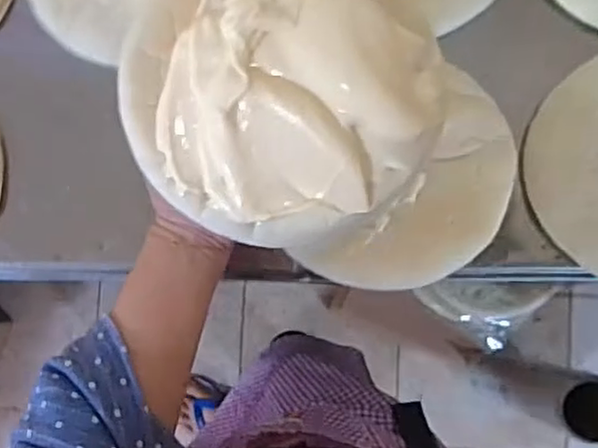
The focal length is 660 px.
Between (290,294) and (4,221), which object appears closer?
(4,221)

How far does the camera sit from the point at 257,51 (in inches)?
16.34

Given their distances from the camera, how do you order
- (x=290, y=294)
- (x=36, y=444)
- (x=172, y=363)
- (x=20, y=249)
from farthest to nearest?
(x=290, y=294), (x=20, y=249), (x=172, y=363), (x=36, y=444)

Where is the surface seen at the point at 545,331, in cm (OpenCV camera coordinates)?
(46.2, 21.7, 142.8)

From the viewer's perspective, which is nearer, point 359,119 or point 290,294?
point 359,119

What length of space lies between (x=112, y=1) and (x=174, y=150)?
25.3 centimetres

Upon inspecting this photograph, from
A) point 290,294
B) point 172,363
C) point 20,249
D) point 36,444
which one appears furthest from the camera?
point 290,294

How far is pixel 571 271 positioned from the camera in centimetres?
59.0

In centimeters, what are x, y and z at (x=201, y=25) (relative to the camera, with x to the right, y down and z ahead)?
(-6.3, -12.3, 41.3)

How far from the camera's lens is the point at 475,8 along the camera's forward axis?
620 millimetres

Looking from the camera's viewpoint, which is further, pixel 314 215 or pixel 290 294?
pixel 290 294

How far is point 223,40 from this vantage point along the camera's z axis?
410 mm

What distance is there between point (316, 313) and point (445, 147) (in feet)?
2.627

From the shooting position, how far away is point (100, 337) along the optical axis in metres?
0.383

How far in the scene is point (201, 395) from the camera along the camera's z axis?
127.3 cm

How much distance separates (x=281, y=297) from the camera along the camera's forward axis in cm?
134.6

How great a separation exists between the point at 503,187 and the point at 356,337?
2.620ft

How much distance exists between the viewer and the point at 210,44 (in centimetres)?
41.0

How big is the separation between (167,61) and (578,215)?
0.352 metres

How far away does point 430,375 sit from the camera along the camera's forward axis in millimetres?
1337

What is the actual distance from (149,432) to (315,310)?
99.4 cm

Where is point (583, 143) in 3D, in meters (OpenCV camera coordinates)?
(0.215, -0.061, 0.595)

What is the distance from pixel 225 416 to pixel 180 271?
0.444 meters
